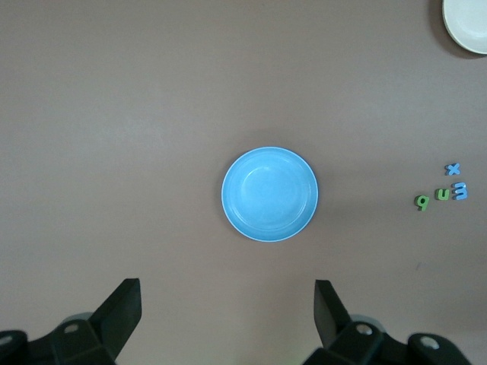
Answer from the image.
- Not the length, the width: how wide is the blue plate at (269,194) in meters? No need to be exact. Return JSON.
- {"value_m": 0.20}
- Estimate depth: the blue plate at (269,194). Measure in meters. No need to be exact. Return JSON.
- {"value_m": 0.63}
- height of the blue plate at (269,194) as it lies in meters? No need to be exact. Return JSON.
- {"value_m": 0.02}
